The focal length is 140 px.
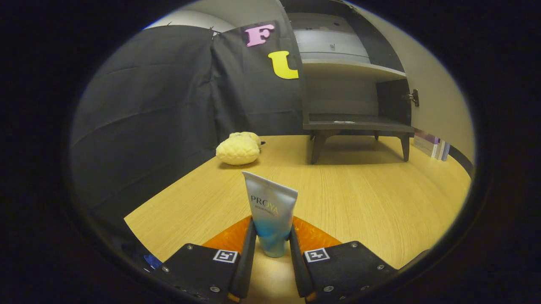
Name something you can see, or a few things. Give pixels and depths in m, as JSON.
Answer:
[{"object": "silver-and-blue cosmetic tube", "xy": [270, 211], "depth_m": 0.100}, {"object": "dark cabinet", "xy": [355, 122], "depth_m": 0.316}, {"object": "wooden table", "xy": [360, 199], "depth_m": 0.199}]

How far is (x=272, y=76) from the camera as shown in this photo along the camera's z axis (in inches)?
30.86

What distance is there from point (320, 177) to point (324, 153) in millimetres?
192

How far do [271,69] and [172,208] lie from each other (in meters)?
0.97

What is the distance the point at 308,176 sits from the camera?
0.32m

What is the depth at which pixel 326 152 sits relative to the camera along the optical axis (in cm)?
47.4

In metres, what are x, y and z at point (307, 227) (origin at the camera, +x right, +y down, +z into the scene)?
(0.034, 0.080, 0.107)

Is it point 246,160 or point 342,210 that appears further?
point 246,160

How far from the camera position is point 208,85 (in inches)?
29.99

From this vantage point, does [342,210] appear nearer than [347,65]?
Yes

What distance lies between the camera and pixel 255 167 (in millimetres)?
423

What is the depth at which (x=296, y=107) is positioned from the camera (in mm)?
817

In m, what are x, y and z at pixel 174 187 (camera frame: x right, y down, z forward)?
(-0.302, 0.123, 0.345)

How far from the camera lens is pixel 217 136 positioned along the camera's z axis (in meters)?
0.86

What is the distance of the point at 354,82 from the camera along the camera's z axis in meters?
0.42

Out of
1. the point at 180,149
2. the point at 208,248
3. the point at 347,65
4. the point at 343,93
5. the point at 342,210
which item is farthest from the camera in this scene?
the point at 180,149

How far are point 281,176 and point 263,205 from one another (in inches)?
9.73

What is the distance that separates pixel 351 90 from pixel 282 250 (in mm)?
616
